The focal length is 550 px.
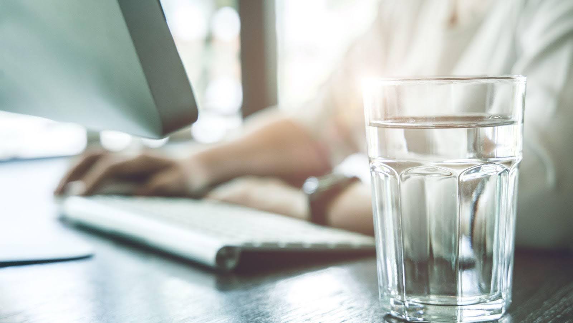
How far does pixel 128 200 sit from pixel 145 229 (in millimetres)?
191

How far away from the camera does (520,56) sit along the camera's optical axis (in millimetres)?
704

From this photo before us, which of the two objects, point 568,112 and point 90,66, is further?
point 568,112

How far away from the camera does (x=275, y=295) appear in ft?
1.23

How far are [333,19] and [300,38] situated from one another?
0.58 feet

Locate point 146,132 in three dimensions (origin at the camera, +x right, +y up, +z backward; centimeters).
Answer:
(-10, 2, -38)

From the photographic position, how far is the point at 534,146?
21.7 inches

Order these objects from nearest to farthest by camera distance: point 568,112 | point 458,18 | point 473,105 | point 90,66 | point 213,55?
point 473,105 < point 90,66 < point 568,112 < point 458,18 < point 213,55

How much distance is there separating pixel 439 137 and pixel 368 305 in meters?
0.12

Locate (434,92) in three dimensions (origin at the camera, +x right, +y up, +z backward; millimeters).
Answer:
(85, 39, -313)

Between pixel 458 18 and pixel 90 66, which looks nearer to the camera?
pixel 90 66

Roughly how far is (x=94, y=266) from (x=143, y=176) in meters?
0.39

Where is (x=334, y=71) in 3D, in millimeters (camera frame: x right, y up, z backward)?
(100, 187, -1141)

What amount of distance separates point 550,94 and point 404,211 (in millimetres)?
328

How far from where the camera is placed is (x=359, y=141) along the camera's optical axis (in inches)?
43.0

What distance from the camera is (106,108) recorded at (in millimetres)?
400

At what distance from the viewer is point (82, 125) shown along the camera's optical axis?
46cm

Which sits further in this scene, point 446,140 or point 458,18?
point 458,18

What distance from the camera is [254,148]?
1033 mm

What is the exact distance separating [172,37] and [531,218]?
1.25 feet

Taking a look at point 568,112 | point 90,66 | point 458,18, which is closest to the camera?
point 90,66

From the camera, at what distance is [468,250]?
12.7 inches

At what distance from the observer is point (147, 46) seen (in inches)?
13.6
